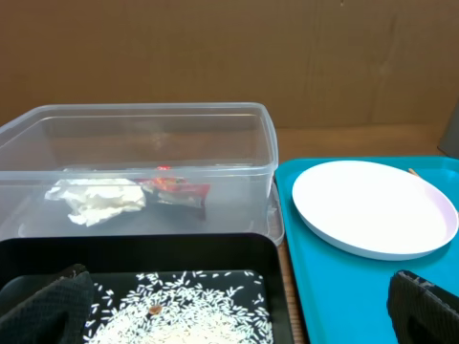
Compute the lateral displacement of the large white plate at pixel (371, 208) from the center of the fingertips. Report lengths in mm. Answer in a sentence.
My estimate is 161 millimetres to the right.
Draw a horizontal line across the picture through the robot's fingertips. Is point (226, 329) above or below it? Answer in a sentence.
Point (226, 329) appears below the robot's fingertips in the picture.
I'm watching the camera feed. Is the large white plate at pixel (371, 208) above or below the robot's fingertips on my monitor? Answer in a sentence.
In the image, the large white plate at pixel (371, 208) is above the robot's fingertips.
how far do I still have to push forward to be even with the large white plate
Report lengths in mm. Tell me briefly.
About 255 millimetres along the axis.
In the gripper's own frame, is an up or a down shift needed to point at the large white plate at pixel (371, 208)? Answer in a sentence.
The gripper should go down.
